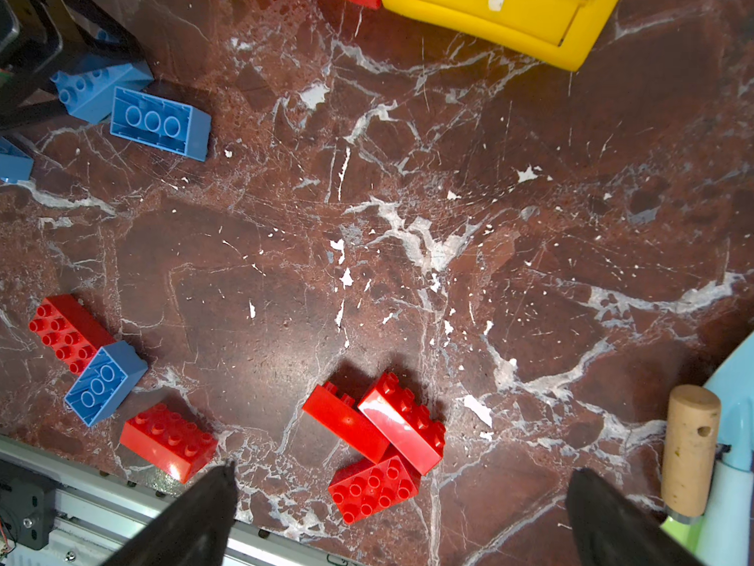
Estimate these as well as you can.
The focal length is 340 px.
Is it true that the red lego at [64, 326] is anywhere but the right half of the image? Answer in JSON.
Answer: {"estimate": "yes"}
Which side of the gripper, from the camera's view, would an incorrect description put the blue brick at [157, 122] on, left or right? Answer in JSON.
Answer: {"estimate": "right"}
Sweeping sideways from the photo's centre, which direction gets you to the red lego at [64, 326] before you hit the edge, left or right? Answer in JSON.
Answer: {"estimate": "left"}
